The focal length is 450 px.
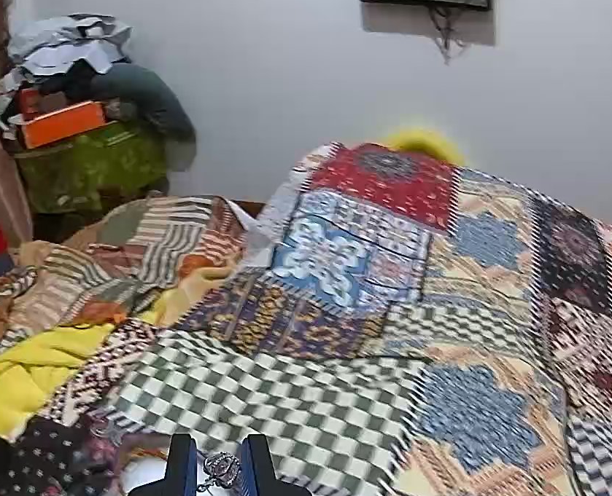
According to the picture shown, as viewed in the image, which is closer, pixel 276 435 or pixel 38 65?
pixel 276 435

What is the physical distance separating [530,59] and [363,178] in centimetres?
88.4

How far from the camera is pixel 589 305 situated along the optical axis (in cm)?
57.4

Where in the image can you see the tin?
(141, 475)

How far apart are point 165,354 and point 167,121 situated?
4.563ft

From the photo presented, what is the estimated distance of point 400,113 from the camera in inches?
56.10

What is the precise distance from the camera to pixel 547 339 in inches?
21.12

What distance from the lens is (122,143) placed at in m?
1.537

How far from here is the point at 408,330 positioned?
50.8 centimetres

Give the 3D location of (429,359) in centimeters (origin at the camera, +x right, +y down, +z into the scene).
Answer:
(12.5, 10.4, 42.8)

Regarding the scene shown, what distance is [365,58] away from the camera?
137.5 cm

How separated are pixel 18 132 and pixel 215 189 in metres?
0.823

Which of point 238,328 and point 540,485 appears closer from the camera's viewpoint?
point 540,485

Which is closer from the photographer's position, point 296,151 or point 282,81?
point 282,81

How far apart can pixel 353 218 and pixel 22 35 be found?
5.188ft

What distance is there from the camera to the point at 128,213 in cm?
113.8

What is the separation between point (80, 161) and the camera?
4.556ft

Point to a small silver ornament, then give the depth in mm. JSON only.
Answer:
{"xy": [222, 468], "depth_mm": 290}

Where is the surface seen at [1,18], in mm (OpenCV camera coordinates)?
(-1263, -1144, 1521)
